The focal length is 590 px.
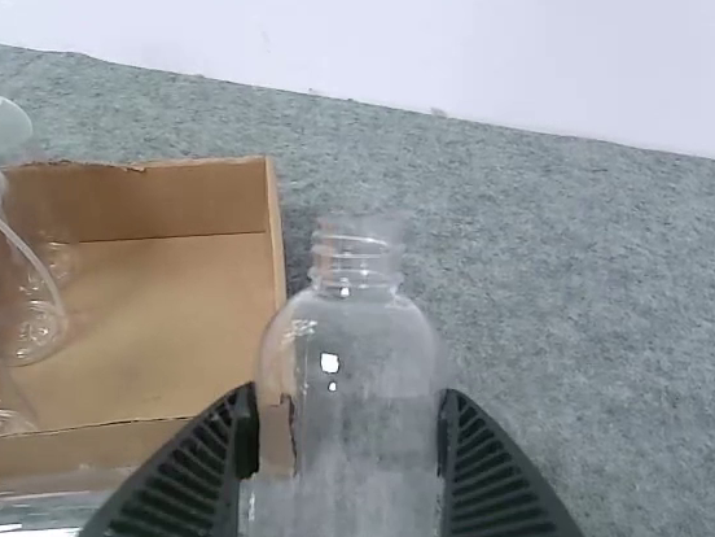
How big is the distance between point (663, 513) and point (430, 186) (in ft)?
0.571

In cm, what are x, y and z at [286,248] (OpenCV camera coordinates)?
(-3.2, -0.9, 26.9)

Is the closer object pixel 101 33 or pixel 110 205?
pixel 110 205

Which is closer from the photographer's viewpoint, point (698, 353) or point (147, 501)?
point (147, 501)

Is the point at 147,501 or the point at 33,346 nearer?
the point at 147,501

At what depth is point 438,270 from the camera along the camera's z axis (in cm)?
26.5

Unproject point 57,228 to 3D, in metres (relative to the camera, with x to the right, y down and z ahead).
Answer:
(-0.131, -0.017, 0.255)

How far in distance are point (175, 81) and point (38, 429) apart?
229mm

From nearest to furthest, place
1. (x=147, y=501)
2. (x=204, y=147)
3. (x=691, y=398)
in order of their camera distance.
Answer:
(x=147, y=501) → (x=691, y=398) → (x=204, y=147)

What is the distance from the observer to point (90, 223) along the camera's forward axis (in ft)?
0.844

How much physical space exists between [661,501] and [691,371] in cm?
5.9

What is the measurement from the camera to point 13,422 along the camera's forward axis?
8.16 inches

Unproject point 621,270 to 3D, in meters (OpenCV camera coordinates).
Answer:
(0.119, 0.001, 0.268)

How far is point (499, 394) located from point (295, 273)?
10.0 cm

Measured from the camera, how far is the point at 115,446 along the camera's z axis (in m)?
0.173

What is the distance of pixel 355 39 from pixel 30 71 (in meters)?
0.203

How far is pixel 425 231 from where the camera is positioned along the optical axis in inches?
11.03

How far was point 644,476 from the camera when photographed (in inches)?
8.11

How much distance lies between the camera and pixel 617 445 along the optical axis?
0.213 m

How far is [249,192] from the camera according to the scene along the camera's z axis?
257mm

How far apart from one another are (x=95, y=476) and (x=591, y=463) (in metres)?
0.167

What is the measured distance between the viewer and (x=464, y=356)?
0.773 ft

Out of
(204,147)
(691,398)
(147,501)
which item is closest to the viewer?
(147,501)
